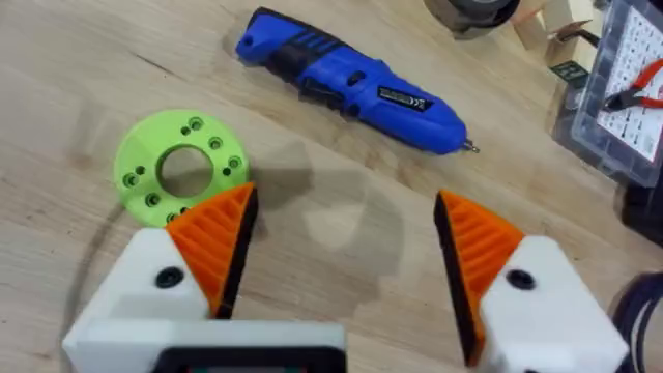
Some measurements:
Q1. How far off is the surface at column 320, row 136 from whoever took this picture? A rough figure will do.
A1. 0.32 m.

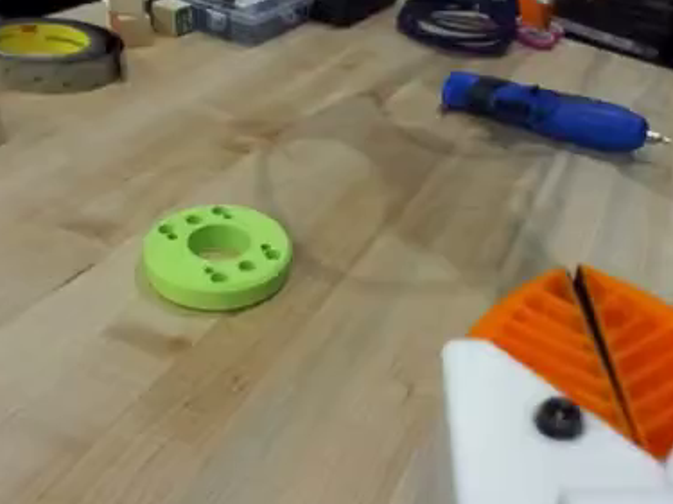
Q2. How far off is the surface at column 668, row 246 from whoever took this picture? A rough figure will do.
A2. 0.50 m.

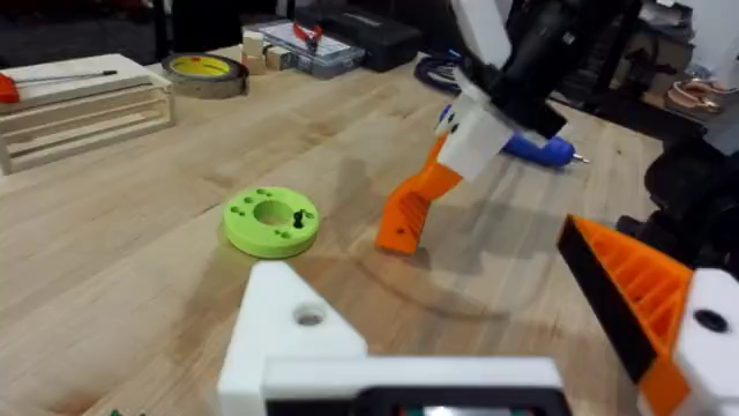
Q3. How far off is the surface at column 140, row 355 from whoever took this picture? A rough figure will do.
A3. 0.29 m.

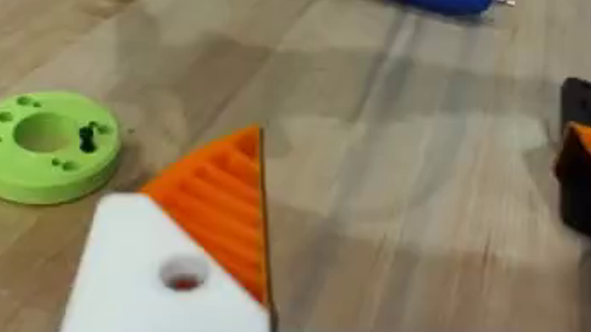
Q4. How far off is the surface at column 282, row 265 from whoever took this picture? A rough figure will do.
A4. 0.36 m.

